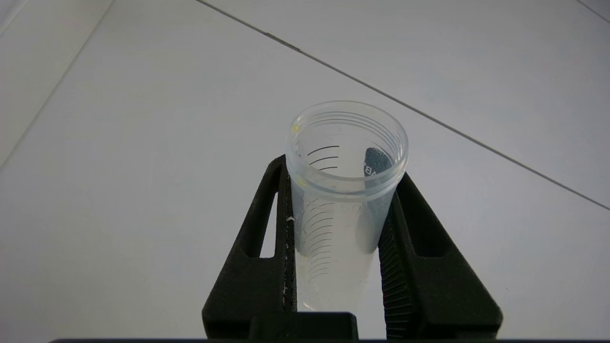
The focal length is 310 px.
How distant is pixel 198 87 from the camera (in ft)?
1.082

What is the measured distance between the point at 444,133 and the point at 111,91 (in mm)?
404

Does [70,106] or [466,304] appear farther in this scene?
[70,106]

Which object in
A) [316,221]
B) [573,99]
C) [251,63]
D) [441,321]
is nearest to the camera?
[441,321]

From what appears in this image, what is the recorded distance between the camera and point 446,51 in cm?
47.1

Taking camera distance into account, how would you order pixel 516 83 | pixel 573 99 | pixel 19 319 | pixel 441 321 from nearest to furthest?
pixel 441 321, pixel 19 319, pixel 516 83, pixel 573 99

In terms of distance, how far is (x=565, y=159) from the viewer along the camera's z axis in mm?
490

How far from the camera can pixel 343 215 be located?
12.5 cm

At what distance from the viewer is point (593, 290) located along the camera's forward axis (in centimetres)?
43.9

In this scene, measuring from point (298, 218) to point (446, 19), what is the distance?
19.43 inches

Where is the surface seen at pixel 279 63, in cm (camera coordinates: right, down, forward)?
(-3.4, -13.4, 37.0)

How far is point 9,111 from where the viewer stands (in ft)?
0.786

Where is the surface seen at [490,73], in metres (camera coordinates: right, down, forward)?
(0.290, -0.162, 0.488)

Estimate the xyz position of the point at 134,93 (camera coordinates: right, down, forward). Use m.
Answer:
(-0.172, -0.082, 0.307)

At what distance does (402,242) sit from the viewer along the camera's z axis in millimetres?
114

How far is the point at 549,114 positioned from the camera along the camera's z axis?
0.505m

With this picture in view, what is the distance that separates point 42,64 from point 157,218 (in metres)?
0.158

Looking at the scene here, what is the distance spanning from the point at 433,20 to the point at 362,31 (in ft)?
0.449

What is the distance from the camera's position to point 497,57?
1.648ft

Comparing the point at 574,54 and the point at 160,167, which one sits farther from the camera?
the point at 574,54

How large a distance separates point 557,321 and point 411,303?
459 millimetres

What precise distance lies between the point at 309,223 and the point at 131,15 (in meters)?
0.326
